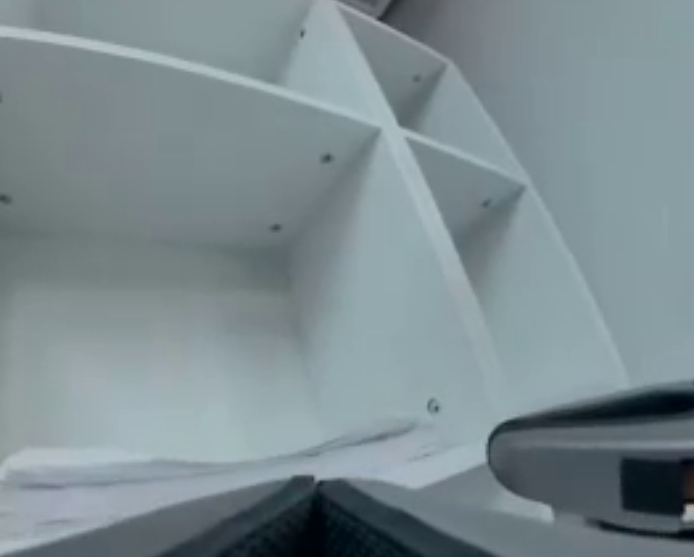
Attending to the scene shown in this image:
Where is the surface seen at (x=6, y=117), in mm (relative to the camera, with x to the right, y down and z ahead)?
(-260, -128, 236)

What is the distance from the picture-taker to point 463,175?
1.601ft

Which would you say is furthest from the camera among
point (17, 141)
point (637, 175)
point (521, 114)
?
point (521, 114)

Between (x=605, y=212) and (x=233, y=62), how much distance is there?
2.539 feet

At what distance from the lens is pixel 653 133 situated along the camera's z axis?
68.7 centimetres

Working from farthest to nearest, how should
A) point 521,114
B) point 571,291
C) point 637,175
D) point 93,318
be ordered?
point 521,114
point 637,175
point 571,291
point 93,318

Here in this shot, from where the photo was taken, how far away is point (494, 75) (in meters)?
1.003

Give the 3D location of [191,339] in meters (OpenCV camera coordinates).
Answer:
(-0.170, 0.066, 0.411)

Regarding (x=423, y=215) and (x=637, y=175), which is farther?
(x=637, y=175)

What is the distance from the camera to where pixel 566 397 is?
0.493 metres

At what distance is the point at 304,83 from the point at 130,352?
16.61 inches

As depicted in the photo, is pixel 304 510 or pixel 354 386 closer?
pixel 304 510

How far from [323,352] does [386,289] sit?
12.9cm

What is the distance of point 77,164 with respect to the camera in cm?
30.1

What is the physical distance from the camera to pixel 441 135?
0.700 metres

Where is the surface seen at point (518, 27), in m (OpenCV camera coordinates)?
(0.467, -0.675, 0.941)

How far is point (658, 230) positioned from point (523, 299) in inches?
15.52

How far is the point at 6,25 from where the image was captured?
283 mm

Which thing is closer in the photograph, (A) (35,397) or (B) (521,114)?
(A) (35,397)

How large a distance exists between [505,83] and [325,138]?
841 mm

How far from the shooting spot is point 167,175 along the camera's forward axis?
1.151 ft

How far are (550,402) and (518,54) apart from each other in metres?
0.892

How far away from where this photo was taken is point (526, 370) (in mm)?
546
